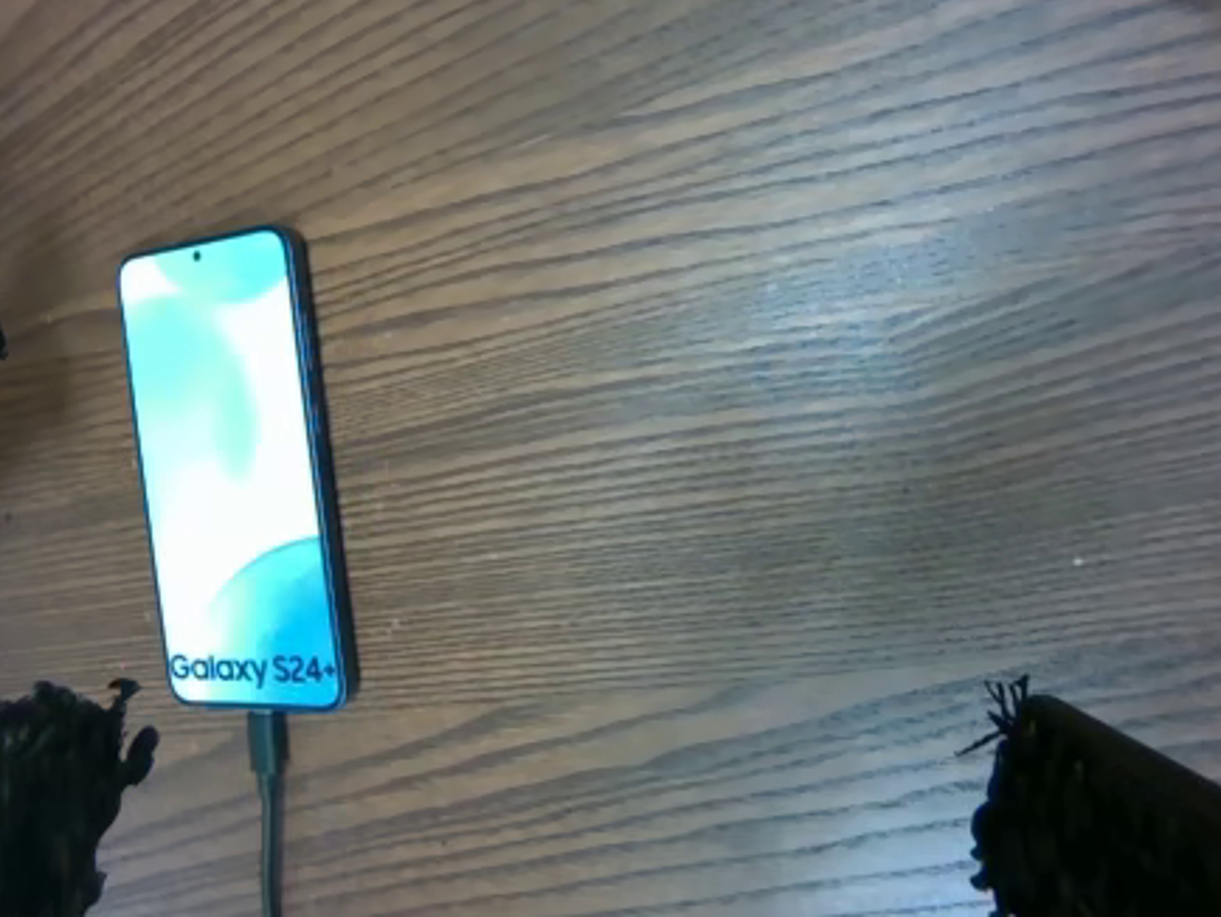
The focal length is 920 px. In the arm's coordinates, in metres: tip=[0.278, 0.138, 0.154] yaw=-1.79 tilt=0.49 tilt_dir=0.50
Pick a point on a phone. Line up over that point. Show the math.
Phone: pixel (218, 310)
Spot straight below the gripper: (763, 497)
Offset right in the picture ≈ -0.177 m
Offset up in the picture ≈ 0.052 m
Picture right, in the arm's axes = (cos(yaw), sin(yaw)) = (cos(-1.79), sin(-1.79)) = (-0.217, -0.976)
Picture up, in the arm's axes = (-sin(yaw), cos(yaw)) = (0.976, -0.217)
Move = offset right * picture right + offset up * picture up = -0.177 * (-0.217, -0.976) + 0.052 * (0.976, -0.217) = (0.089, 0.161) m
Goal = tip + move = (0.278, 0.138) + (0.089, 0.161) = (0.367, 0.299) m
Length of the move = sqrt(0.089^2 + 0.161^2) = 0.184 m
Already lined up (within 0.02 m)? 0.184 >= 0.02, so no
